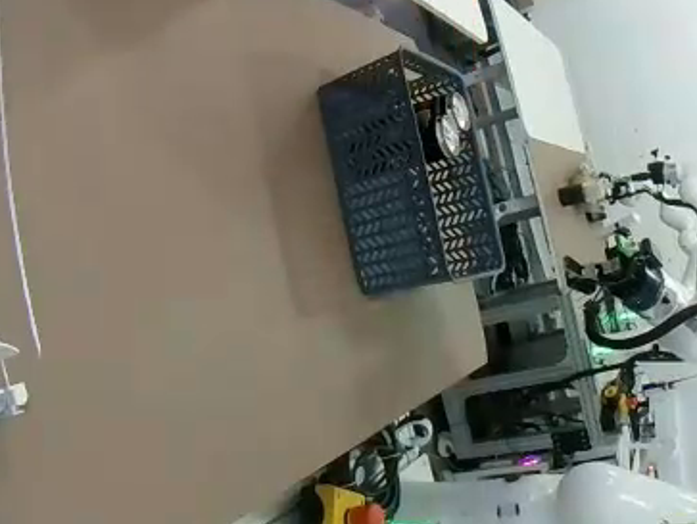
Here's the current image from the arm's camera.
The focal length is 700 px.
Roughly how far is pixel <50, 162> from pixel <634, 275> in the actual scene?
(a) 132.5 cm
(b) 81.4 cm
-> b
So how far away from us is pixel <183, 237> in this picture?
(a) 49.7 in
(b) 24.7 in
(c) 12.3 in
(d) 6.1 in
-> b
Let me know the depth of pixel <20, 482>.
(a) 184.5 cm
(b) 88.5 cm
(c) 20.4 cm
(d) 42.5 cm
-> d
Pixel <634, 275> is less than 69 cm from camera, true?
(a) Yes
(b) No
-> b
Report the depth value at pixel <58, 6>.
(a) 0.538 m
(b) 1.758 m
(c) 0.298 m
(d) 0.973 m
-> a
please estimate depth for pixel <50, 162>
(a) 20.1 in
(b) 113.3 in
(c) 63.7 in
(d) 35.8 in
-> a
